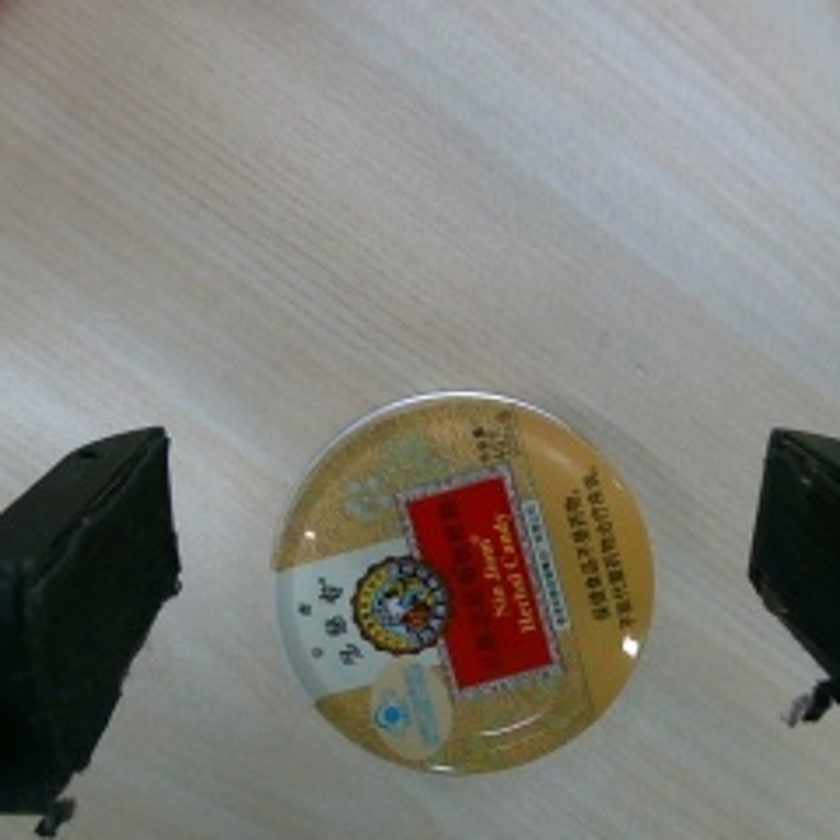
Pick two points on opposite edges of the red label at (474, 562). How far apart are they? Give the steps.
Real size ≈ 3.6 cm
Edges: (454, 488), (507, 677)
Size in the image = √((507 − 454)² + (677 − 488)²) = 196 px
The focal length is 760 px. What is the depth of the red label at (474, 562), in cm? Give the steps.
Distance = focal length × real size / size in the image = 760 × 3.6 / 196 = 14.0 cm
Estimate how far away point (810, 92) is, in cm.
15.7
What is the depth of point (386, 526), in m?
0.14
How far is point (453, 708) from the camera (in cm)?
13.9
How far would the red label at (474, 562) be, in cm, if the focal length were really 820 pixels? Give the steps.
Distance = focal length × real size / size in the image = 820 × 3.6 / 196 = 15.1 cm
